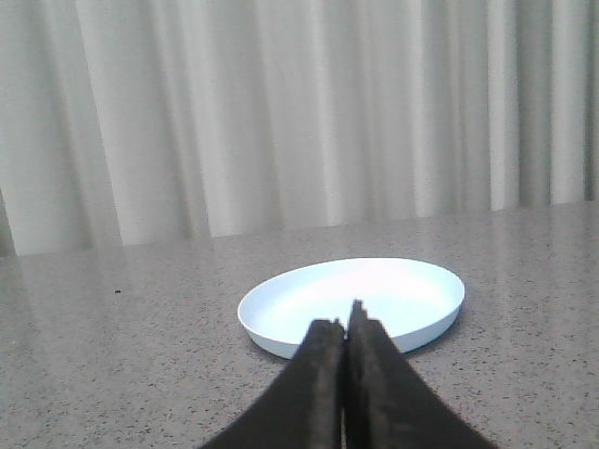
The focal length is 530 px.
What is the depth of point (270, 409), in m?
0.08
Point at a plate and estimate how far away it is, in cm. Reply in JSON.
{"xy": [413, 295], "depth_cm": 46.7}
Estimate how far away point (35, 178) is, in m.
0.74
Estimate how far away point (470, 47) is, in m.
0.71
